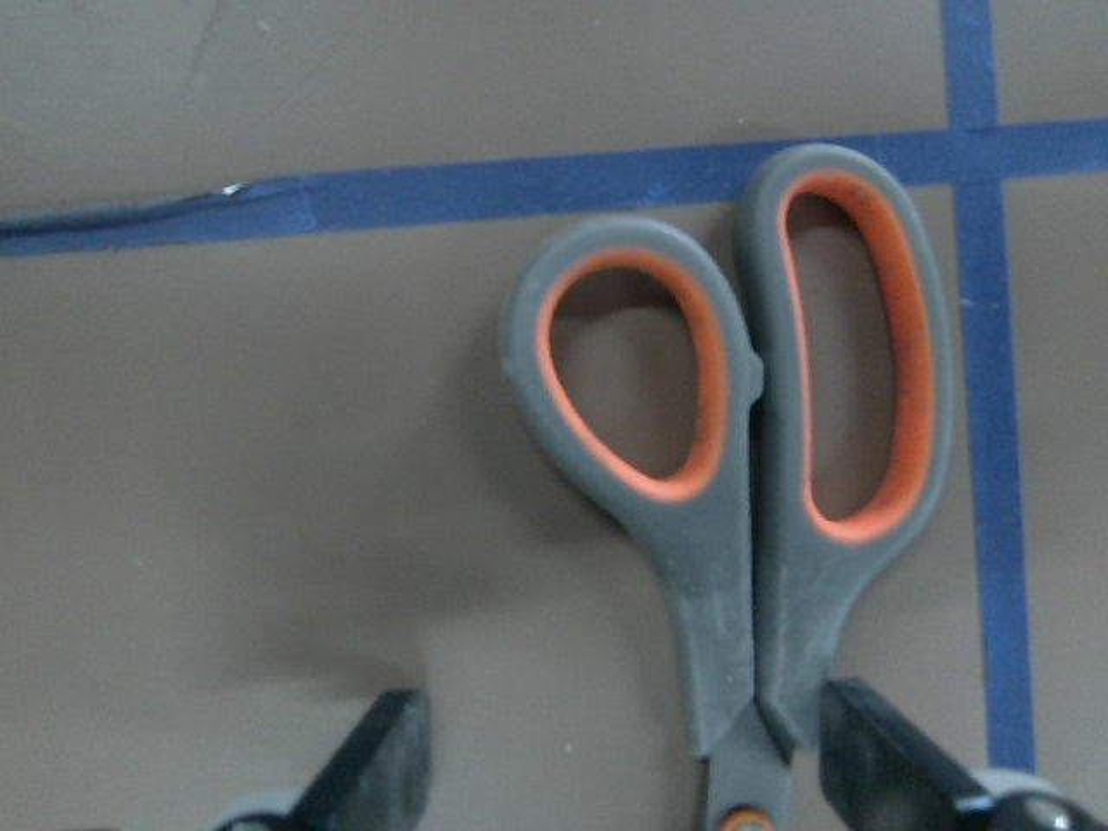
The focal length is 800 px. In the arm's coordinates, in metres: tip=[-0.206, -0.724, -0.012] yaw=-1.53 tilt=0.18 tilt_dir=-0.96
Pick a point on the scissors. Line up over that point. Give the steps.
Scissors: at (764, 575)
Going straight down, the gripper lands at: (617, 707)
Error right in the image ≈ 0.021 m
Error up in the image ≈ 0.030 m
Image right, in the arm's axes = (cos(yaw), sin(yaw)) = (cos(-1.53), sin(-1.53)) = (0.041, -0.999)
Image up, in the arm's axes = (-sin(yaw), cos(yaw)) = (0.999, 0.041)
Move = error right × image right + error up × image up = 0.021 × (0.041, -0.999) + 0.030 × (0.999, 0.041) = (0.031, -0.020) m
Goal = tip + move = (-0.206, -0.724) + (0.031, -0.020) = (-0.175, -0.744) m
Distance to move = √(0.031² + (-0.020)²) = 0.037 m
Lined up already (within 0.02 m)? 0.037 ≥ 0.02, so no
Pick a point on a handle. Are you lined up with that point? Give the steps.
Handle: at (818, 561)
Going straight down, the gripper lands at: (617, 707)
Error right in the image ≈ 0.030 m
Error up in the image ≈ 0.033 m
Image right, in the arm's axes = (cos(yaw), sin(yaw)) = (cos(-1.53), sin(-1.53)) = (0.041, -0.999)
Image up, in the arm's axes = (-sin(yaw), cos(yaw)) = (0.999, 0.041)
Move = error right × image right + error up × image up = 0.030 × (0.041, -0.999) + 0.033 × (0.999, 0.041) = (0.034, -0.029) m
Goal = tip + move = (-0.206, -0.724) + (0.034, -0.029) = (-0.172, -0.753) m
Distance to move = √(0.034² + (-0.029)²) = 0.045 m
Lined up (within 0.02 m)? 0.045 ≥ 0.02, so no
